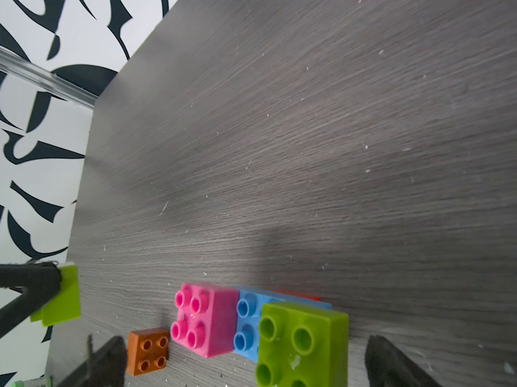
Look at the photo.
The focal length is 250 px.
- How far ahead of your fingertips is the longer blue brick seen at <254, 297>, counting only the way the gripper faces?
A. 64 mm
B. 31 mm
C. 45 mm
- B
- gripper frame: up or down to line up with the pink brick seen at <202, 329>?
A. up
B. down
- B
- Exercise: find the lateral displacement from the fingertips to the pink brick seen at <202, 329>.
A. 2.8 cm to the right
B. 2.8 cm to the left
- B
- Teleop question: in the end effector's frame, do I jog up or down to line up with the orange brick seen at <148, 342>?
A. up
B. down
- B
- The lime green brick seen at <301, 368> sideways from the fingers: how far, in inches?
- 0.6 in to the right
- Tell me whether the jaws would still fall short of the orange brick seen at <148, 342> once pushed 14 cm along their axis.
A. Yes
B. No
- B
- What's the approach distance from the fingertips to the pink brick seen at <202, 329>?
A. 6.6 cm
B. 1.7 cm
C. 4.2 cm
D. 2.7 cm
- D
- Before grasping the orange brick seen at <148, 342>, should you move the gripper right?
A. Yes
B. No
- B
